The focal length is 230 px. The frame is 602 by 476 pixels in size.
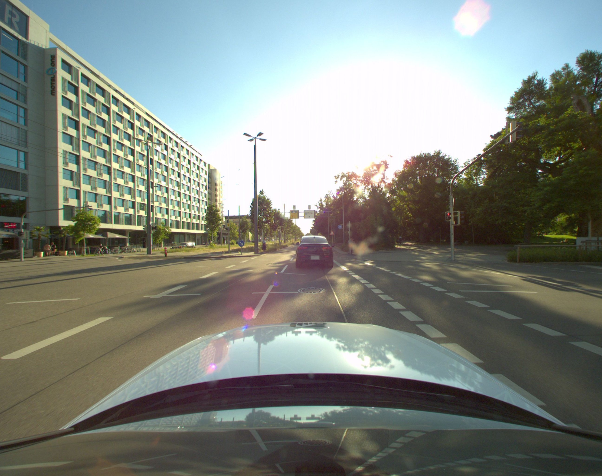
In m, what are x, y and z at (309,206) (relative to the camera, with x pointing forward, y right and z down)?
(44.82, 0.92, -6.01)

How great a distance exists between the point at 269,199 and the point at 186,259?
15.2 m

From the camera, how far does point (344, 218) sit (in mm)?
34794

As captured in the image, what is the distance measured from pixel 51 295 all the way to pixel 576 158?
2391 cm

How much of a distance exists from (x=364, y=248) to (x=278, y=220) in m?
17.3

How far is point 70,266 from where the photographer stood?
1415cm

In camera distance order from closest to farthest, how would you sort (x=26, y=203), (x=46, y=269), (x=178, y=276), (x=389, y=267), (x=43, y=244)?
(x=178, y=276) < (x=389, y=267) < (x=46, y=269) < (x=26, y=203) < (x=43, y=244)

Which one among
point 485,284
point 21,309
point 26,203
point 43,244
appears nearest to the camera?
point 21,309

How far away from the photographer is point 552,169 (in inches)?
792

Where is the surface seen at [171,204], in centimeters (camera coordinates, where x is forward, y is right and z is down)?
(6235, -3713, -876)

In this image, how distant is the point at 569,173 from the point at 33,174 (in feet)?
191

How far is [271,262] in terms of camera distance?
49.4 feet

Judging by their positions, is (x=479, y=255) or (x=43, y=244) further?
(x=43, y=244)

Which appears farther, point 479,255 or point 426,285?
point 479,255

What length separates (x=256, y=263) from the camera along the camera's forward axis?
1398cm

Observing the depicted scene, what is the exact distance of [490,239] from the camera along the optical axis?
44114 mm

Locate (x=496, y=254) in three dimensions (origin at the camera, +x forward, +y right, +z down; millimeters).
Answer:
(17882, 15172, 1376)

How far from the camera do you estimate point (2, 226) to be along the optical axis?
2944 cm

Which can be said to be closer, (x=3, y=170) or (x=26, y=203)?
(x=3, y=170)

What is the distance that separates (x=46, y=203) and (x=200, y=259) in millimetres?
36208

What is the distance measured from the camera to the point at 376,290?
637cm

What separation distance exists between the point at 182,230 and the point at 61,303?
2710 inches

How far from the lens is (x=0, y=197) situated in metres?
29.2
